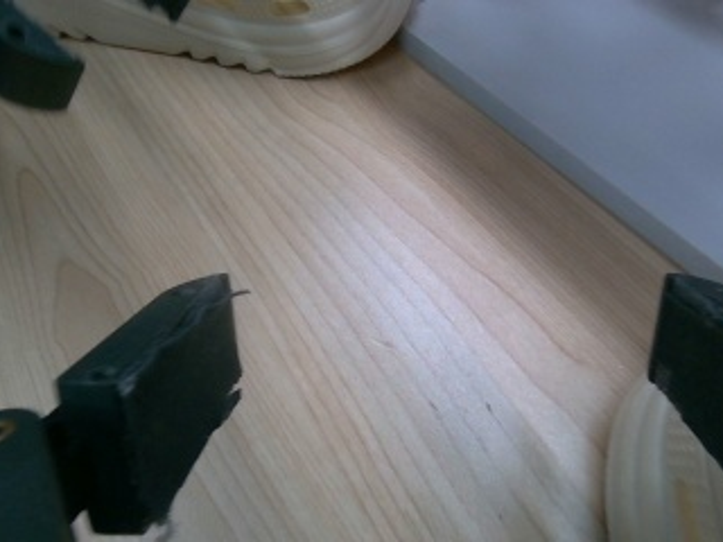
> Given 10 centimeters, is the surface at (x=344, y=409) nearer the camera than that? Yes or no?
No
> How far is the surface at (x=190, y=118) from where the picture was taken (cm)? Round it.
23 centimeters
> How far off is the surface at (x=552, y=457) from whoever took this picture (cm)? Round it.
14 centimeters
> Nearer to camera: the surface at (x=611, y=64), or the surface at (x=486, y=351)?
The surface at (x=486, y=351)
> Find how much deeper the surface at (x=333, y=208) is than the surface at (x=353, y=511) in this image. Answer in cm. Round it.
5 centimeters
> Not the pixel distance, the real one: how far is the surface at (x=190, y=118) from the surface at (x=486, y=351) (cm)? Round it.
17 centimeters
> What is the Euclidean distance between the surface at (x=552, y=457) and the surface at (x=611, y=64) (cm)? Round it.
17 centimeters
